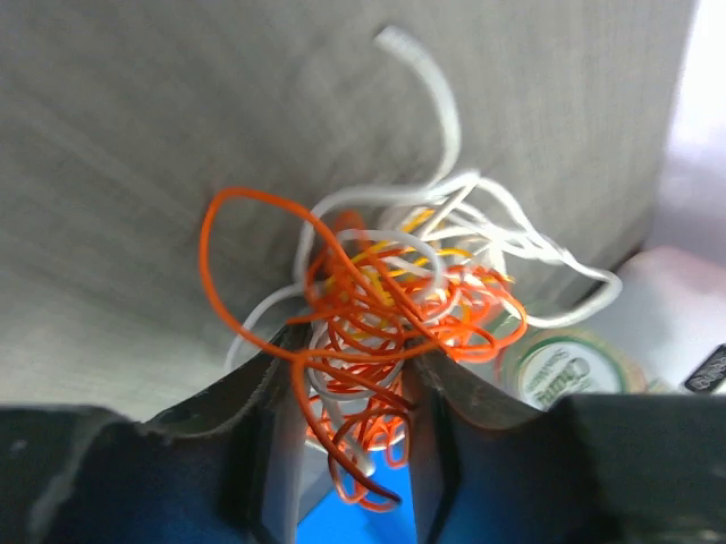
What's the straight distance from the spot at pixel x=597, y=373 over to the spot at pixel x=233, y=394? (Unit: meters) Estimated: 0.205 meters.
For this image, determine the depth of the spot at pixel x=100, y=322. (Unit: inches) Maybe 4.2 inches.
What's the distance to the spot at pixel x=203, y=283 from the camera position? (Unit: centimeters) The depth is 12.0 centimeters.
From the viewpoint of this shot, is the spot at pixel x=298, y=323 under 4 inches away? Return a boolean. false
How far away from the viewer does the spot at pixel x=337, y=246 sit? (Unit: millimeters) Roughly 125 millimeters.
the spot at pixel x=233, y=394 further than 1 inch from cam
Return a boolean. true
